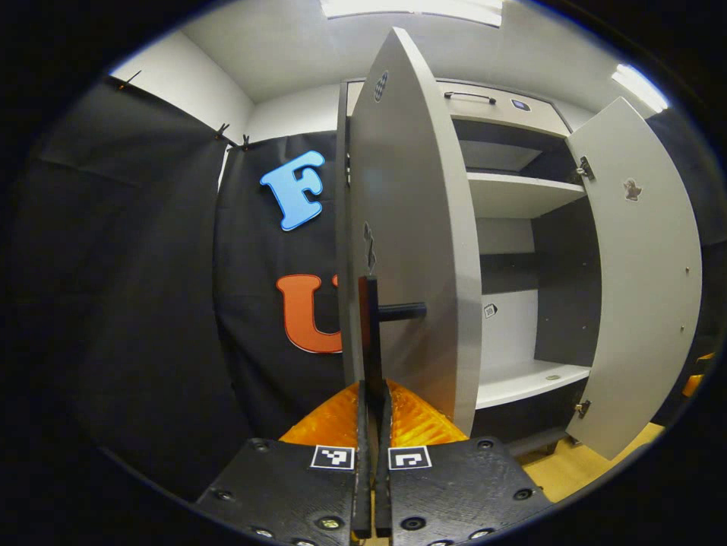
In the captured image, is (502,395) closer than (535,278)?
Yes

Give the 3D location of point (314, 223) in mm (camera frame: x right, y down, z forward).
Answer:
(-175, -198, 825)

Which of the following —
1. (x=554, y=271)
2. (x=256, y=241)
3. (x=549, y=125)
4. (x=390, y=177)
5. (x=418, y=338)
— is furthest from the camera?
(x=256, y=241)

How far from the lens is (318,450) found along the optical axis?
2.39 inches

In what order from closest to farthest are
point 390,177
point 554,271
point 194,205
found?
point 390,177
point 554,271
point 194,205

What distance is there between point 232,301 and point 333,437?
0.822m

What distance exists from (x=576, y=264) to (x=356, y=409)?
57.6 centimetres

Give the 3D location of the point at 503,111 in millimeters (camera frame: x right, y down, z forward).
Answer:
(273, -376, 325)

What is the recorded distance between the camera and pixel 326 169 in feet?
2.746

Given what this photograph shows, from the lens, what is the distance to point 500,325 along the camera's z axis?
59.3 cm

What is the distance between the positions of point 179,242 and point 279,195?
1.368ft

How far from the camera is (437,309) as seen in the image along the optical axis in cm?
12.0

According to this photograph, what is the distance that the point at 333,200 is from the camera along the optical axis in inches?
32.74

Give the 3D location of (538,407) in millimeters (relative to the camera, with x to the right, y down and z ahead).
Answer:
(487, 435, 449)

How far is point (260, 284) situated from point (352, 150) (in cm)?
63.1

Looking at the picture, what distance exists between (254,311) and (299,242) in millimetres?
316

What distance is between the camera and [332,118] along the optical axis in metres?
1.342

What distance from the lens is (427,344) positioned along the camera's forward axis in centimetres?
12.9

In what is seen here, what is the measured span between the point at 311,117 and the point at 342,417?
186.5 centimetres

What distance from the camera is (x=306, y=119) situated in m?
1.364

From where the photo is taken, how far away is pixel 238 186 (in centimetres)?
82.7

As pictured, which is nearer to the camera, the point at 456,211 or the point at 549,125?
the point at 456,211
